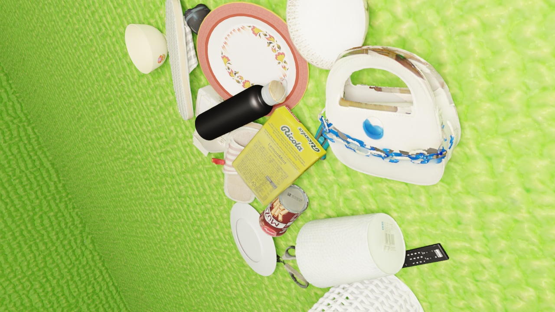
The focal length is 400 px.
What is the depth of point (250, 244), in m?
1.04
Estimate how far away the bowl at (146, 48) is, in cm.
97.6
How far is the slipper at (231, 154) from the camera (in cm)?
90.1
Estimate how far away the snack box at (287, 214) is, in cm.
87.5
